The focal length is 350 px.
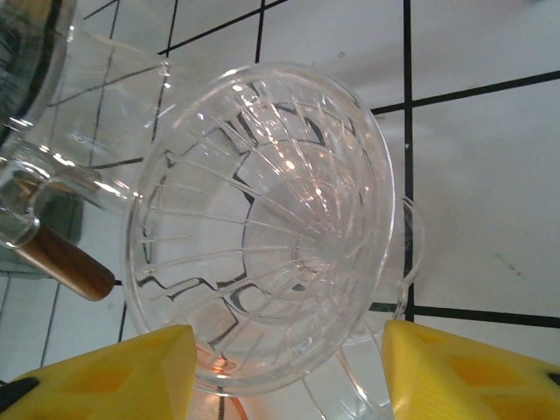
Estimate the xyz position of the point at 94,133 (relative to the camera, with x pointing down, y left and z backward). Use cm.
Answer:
(-7.8, 18.1, -33.5)

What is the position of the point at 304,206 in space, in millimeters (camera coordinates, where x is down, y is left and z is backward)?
(-4, -13, -185)

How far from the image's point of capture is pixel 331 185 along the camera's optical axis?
0.179 meters

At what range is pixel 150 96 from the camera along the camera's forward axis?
29.8cm

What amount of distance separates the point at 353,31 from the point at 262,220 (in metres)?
0.122

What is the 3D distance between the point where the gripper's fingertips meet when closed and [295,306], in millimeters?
85

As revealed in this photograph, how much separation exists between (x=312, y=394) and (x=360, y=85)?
0.534ft

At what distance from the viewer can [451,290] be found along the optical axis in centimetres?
14.5

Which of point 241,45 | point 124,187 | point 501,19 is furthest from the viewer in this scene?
point 124,187

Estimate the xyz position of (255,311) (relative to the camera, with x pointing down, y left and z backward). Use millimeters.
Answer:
(54, 13, -188)

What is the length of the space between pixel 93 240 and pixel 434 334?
29.0cm

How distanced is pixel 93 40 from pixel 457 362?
17.95 inches

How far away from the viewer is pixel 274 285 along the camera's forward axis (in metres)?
0.186

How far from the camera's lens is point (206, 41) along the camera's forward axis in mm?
274

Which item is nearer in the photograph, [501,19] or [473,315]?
[473,315]

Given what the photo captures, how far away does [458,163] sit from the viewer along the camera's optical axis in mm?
155

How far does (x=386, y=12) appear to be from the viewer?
0.193m

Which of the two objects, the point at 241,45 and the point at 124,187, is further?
the point at 124,187

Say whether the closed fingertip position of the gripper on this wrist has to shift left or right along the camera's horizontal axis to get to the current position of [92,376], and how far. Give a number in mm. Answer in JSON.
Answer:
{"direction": "left", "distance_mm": 40}

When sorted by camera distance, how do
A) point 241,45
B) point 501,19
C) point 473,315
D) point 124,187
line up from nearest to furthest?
1. point 473,315
2. point 501,19
3. point 241,45
4. point 124,187

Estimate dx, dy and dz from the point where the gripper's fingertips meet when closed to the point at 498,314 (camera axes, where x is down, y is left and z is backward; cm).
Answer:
(0.5, -8.4, -4.2)

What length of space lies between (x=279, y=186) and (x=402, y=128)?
7.1 cm

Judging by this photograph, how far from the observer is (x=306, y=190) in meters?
0.187

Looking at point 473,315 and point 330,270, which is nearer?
point 473,315

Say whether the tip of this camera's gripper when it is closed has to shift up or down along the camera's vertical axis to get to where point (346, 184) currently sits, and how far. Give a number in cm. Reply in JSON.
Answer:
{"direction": "up", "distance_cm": 4.9}

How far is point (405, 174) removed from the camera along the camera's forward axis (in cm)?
16.7

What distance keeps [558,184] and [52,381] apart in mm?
172
